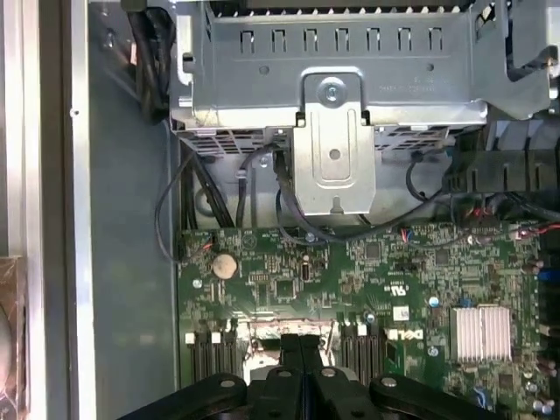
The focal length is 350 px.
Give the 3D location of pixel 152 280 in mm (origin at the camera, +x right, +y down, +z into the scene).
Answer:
(-84, 44, 231)

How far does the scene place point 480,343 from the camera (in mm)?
280

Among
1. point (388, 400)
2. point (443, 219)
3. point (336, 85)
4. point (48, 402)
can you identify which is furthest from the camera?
point (443, 219)

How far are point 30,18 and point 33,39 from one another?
0.067 feet

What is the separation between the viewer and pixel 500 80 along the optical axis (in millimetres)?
182

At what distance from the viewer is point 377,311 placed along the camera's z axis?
287mm

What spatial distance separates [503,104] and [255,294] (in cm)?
21.2

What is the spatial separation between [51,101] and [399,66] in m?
0.183

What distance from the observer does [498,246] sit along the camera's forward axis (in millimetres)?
289

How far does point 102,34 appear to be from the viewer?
0.167 m

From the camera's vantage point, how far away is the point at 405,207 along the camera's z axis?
0.301 meters

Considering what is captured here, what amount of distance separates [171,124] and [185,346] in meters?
0.178

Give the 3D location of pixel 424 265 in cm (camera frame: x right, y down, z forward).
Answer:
(12.1, 4.3, 28.6)

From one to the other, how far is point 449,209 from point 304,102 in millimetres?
165

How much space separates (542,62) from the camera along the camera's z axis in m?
0.158

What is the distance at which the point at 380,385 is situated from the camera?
3.97 inches

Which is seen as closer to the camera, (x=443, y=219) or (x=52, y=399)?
(x=52, y=399)

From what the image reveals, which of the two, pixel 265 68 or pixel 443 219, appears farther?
pixel 443 219

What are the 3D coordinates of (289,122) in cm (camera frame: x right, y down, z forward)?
(0.7, -5.5, 20.8)

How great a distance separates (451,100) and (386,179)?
4.01 inches

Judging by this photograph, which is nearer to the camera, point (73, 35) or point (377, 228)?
point (73, 35)

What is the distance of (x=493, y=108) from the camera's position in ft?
0.672

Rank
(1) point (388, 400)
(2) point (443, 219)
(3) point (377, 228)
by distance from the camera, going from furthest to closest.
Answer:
(2) point (443, 219)
(3) point (377, 228)
(1) point (388, 400)
